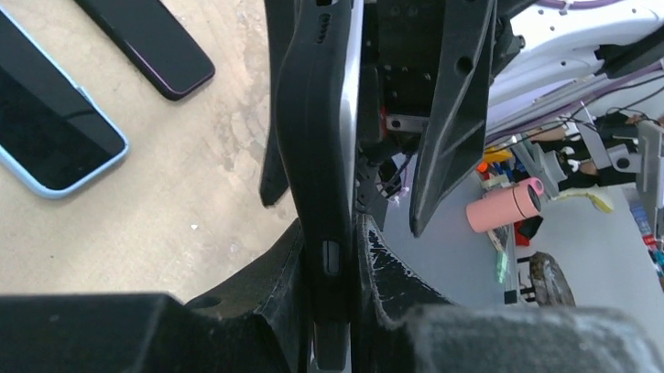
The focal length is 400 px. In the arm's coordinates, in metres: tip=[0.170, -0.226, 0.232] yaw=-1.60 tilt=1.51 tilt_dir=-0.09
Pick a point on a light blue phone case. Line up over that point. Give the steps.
Light blue phone case: at (10, 160)
Going straight down, the gripper lands at: (99, 328)
Offset right in the picture ≈ -0.095 m
Offset up in the picture ≈ 0.084 m
Picture right, in the arm's axes = (cos(yaw), sin(yaw)) = (cos(-1.60), sin(-1.60)) = (-0.029, -1.000)
Picture up, in the arm's axes = (-sin(yaw), cos(yaw)) = (1.000, -0.029)
Move = offset right · picture right + offset up · picture up = -0.095 · (-0.029, -1.000) + 0.084 · (1.000, -0.029) = (0.087, 0.093) m
Target = tip + move = (0.170, -0.226) + (0.087, 0.093) = (0.257, -0.133) m
Length of the move = √(0.087² + 0.093²) = 0.127 m
Already lined up (within 0.02 m)? 0.127 ≥ 0.02, so no
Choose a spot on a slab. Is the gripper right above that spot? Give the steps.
Slab: at (320, 117)
Going straight down, the gripper lands at: (99, 328)
Offset right in the picture ≈ -0.059 m, ignoring height (the point only appears right of the landing spot because of the viewpoint)
Offset up in the picture ≈ -0.022 m, ignoring height (the point only appears above the landing spot because of the viewpoint)
Picture right, in the arm's axes = (cos(yaw), sin(yaw)) = (cos(-1.60), sin(-1.60)) = (-0.029, -1.000)
Picture up, in the arm's axes = (-sin(yaw), cos(yaw)) = (1.000, -0.029)
Move = offset right · picture right + offset up · picture up = -0.059 · (-0.029, -1.000) + (-0.022) · (1.000, -0.029) = (-0.020, 0.060) m
Target = tip + move = (0.170, -0.226) + (-0.020, 0.060) = (0.150, -0.166) m
Length of the move = √((-0.020)² + 0.060²) = 0.063 m
Lined up (within 0.02 m)? 0.063 ≥ 0.02, so no
